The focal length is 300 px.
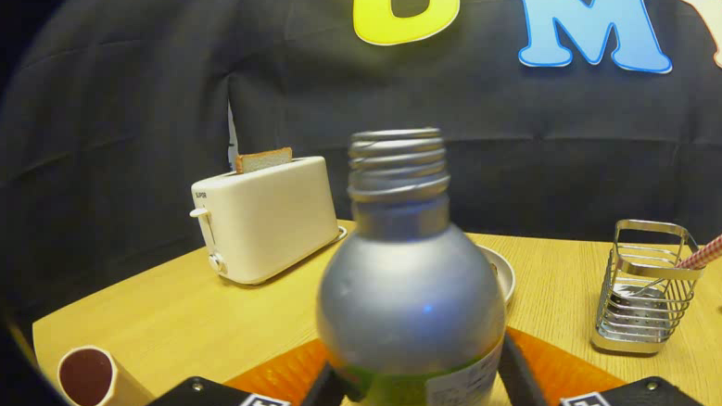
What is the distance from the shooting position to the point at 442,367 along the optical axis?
0.072 meters

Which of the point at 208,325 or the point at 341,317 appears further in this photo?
the point at 208,325

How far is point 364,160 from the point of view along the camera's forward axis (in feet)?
0.270

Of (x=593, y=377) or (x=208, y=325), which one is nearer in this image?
(x=593, y=377)

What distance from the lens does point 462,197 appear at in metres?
0.543

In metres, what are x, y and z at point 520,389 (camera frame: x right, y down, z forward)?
(0.053, 0.079, 0.078)

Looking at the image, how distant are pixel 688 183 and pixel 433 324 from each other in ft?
1.893

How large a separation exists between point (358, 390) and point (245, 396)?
1.58 inches

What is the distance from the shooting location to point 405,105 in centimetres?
56.6

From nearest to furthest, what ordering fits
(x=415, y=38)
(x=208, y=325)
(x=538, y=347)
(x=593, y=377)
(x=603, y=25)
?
1. (x=593, y=377)
2. (x=538, y=347)
3. (x=208, y=325)
4. (x=603, y=25)
5. (x=415, y=38)

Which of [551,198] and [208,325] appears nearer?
[208,325]

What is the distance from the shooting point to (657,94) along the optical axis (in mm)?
297

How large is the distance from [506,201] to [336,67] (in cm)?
49.8

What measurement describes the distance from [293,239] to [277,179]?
0.094 metres

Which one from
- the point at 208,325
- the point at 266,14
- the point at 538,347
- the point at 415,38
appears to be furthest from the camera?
the point at 266,14

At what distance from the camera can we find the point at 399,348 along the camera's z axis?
73mm

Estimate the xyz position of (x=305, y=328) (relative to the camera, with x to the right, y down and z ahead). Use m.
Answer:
(-0.054, 0.125, 0.245)

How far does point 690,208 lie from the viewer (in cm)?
28.8

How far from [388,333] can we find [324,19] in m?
0.799

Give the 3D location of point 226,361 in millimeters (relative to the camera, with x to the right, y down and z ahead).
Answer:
(-123, 146, 204)

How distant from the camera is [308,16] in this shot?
65.1 centimetres

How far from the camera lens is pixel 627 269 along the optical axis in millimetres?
125

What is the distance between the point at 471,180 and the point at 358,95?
1.043 ft
